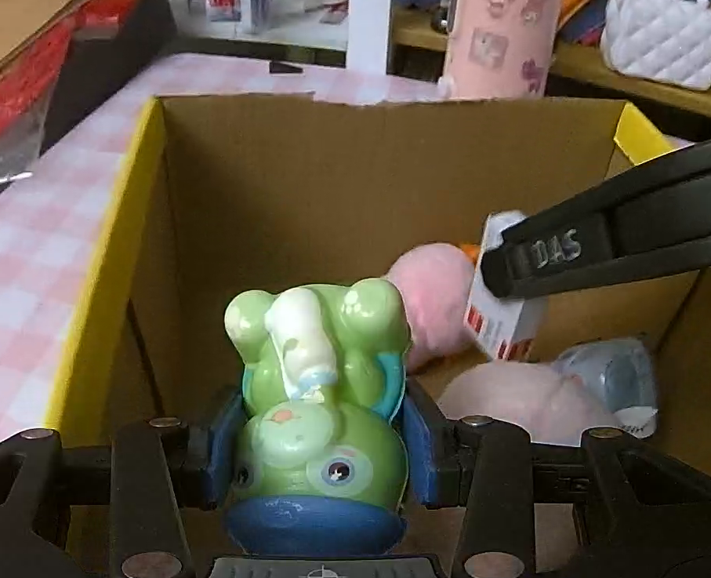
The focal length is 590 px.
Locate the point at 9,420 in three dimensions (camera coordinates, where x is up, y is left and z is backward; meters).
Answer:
(-0.068, 0.171, -0.250)

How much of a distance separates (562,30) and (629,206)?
0.527m

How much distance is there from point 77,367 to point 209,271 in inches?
6.96

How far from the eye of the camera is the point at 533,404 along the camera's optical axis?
19.4cm

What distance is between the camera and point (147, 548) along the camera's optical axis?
2.53 inches

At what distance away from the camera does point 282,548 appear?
11.0 cm

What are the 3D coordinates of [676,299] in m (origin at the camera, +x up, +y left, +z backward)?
(-0.007, -0.150, -0.245)

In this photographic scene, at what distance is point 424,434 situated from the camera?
0.374 ft

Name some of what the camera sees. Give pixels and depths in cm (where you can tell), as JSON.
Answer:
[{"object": "open cardboard box", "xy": [386, 152], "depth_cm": 27.8}, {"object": "green frog figurine", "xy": [316, 380], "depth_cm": 12.6}, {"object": "crumpled clear wrapper", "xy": [605, 380]}]

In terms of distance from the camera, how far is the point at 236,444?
0.395ft

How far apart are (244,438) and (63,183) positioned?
351 millimetres

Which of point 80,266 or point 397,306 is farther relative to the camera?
point 80,266

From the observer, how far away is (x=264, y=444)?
11.7 centimetres

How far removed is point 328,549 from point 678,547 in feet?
0.229

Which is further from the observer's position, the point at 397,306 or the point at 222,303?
the point at 222,303

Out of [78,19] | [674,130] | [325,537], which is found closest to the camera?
[325,537]

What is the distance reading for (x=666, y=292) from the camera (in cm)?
24.9

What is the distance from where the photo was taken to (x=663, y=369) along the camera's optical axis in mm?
256
